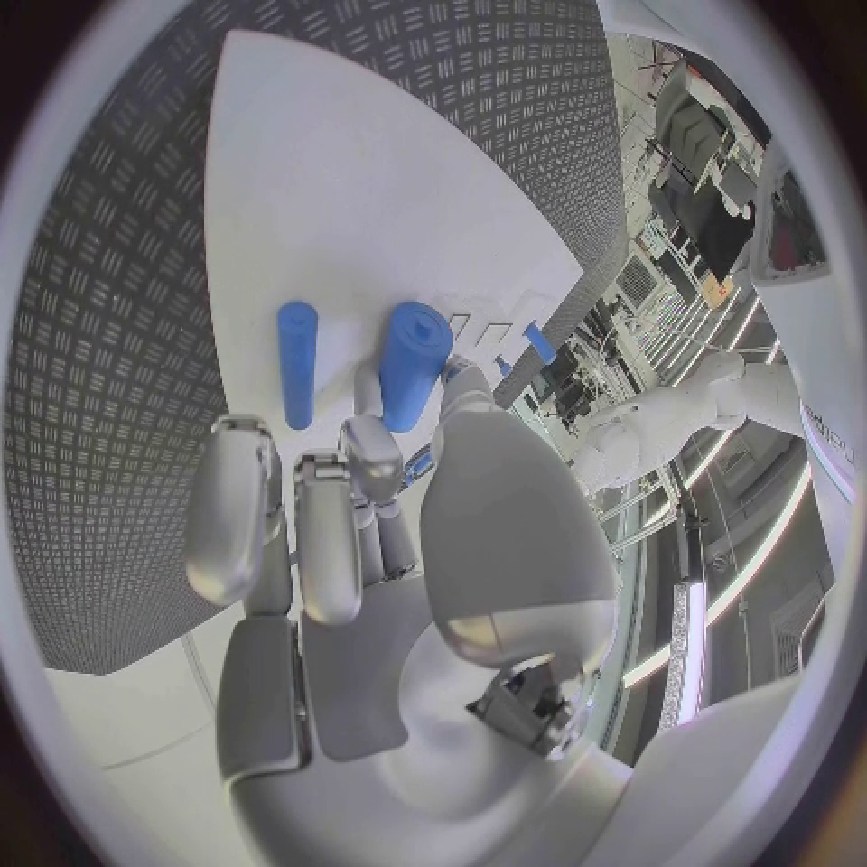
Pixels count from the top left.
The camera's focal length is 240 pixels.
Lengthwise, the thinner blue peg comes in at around 4.6 centimeters.
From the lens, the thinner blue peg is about 7.6 centimeters away.
